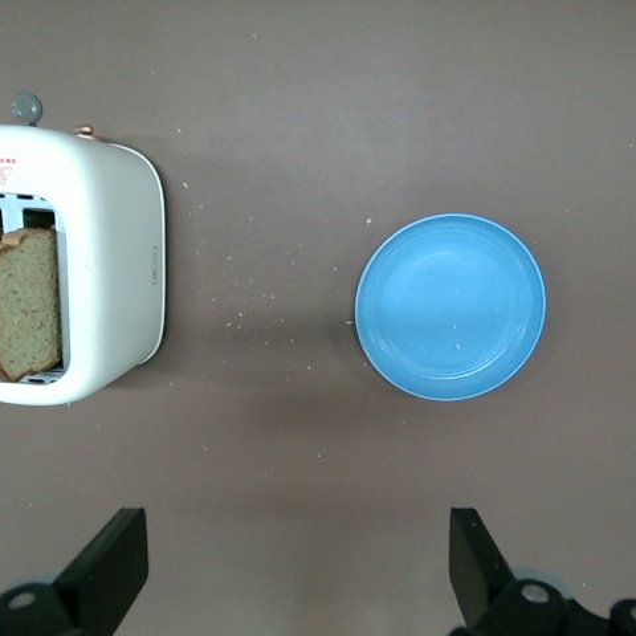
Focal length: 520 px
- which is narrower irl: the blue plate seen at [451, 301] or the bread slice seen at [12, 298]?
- the bread slice
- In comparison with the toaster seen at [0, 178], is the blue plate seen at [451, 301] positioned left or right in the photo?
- right
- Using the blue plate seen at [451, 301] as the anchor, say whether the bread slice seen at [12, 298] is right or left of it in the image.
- left
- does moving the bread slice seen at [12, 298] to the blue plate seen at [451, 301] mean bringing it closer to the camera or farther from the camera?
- farther
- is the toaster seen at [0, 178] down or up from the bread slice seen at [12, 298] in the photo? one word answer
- up
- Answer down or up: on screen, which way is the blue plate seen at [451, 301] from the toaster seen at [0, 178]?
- down
